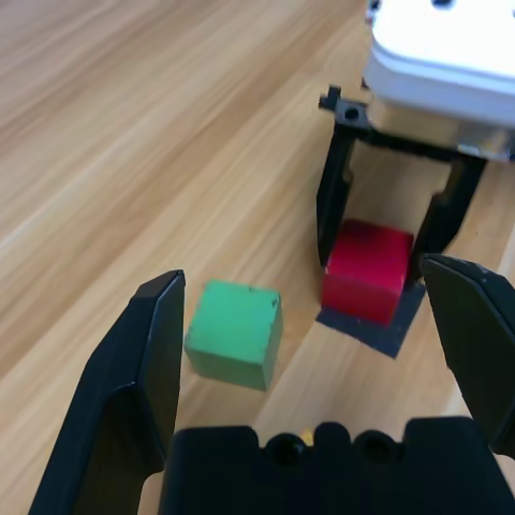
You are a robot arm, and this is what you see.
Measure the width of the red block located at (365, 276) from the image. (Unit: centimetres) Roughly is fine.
Probably around 4 cm.

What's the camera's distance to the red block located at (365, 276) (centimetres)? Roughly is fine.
Estimated at 22 cm.

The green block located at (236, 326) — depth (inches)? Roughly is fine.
Roughly 8 in from the viewpoint.

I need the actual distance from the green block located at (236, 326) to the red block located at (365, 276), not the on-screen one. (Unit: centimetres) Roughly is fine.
About 7 cm, straight-line.

